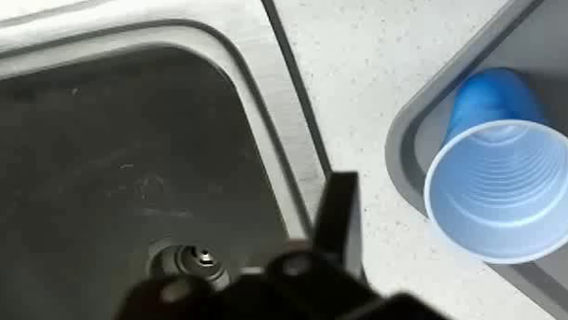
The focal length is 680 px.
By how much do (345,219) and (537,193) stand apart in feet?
1.000

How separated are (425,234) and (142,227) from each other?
1.043 feet

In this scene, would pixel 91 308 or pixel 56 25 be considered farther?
pixel 91 308

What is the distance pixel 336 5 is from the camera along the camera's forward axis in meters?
0.458

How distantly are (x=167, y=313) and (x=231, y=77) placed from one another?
397 mm

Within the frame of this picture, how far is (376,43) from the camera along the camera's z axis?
0.464 metres

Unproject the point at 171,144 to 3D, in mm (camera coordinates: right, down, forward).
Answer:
(-103, -16, 674)

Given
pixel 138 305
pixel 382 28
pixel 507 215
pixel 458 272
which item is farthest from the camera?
pixel 458 272

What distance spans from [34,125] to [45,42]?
199 mm

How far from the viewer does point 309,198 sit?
52.2 centimetres

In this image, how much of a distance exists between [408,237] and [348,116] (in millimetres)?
110

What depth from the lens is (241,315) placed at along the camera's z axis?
11.7 centimetres

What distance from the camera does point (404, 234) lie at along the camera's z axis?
52.8 centimetres

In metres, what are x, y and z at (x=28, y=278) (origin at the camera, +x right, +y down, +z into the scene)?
(-0.250, 0.117, 0.755)

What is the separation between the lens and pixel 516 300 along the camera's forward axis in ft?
1.748

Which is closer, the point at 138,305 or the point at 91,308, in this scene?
the point at 138,305

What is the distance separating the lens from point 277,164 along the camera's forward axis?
1.678 feet

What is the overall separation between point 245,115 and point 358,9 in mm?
114

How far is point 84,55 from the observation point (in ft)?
1.717

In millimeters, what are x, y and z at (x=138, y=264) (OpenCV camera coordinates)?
(-143, 105, 741)

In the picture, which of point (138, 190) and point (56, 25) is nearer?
point (56, 25)

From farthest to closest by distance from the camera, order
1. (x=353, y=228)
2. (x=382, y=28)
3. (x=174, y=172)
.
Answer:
(x=174, y=172), (x=382, y=28), (x=353, y=228)

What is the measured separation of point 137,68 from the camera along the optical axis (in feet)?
2.121
